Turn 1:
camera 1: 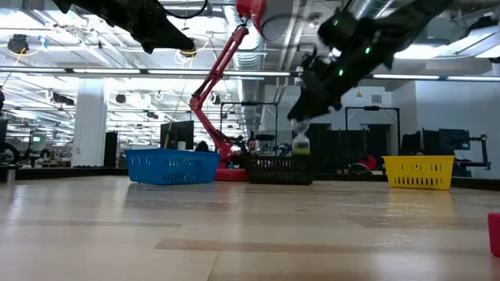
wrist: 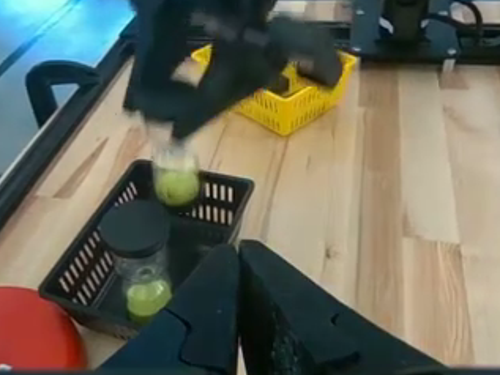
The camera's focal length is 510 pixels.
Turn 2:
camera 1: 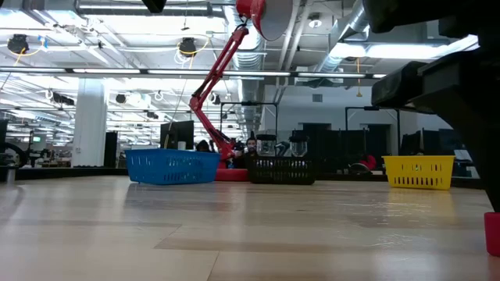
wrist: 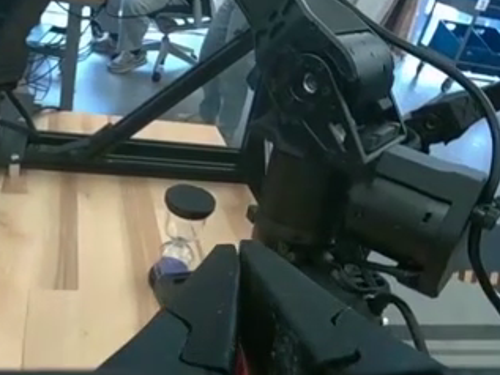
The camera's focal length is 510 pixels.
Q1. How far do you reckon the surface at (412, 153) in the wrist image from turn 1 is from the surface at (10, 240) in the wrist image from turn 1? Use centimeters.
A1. 39.5 cm.

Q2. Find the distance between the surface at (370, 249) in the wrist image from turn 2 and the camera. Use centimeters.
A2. 32.4 cm.

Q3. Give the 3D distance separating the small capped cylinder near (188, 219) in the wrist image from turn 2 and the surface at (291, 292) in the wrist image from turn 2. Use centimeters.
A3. 39.0 cm.

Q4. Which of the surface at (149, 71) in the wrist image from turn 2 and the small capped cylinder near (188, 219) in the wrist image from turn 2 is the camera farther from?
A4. The surface at (149, 71) in the wrist image from turn 2.

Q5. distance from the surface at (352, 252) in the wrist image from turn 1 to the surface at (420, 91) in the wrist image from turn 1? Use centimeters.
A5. 26.0 cm.

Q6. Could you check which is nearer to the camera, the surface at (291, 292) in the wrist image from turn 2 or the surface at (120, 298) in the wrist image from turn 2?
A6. The surface at (291, 292) in the wrist image from turn 2.

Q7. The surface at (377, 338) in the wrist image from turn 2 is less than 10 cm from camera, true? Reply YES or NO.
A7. YES.

